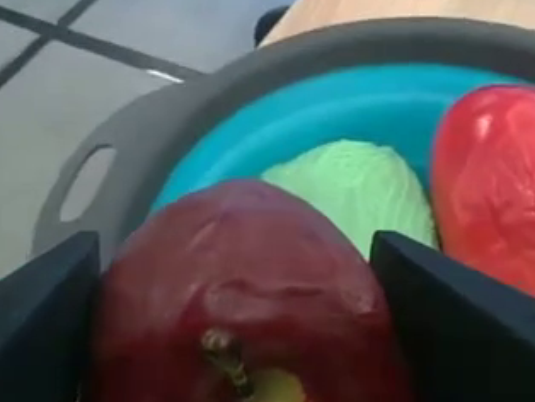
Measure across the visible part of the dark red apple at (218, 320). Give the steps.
True size ≈ 4.7 cm
Endpoints: (94, 320), (389, 320)
Size in pixels = 389 − 94 = 295 px
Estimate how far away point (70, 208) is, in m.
0.186
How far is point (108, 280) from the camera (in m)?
0.093
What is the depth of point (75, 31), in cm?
209.1
